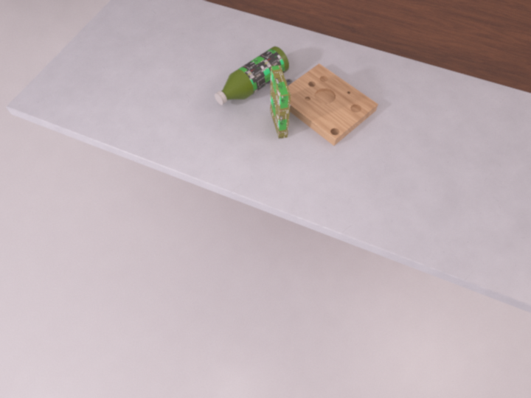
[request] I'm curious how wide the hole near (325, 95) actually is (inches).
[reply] 2
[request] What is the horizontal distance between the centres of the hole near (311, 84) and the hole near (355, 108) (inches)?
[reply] 5
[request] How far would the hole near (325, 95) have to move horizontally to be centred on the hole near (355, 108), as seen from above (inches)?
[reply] 3
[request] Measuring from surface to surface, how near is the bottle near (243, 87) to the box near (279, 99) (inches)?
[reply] 2
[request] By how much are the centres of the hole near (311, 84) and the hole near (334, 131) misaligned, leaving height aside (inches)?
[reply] 6
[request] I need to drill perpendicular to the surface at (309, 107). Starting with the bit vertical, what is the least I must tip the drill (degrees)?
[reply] 0
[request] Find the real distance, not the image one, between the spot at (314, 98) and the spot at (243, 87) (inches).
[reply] 7
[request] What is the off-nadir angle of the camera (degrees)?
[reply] 30
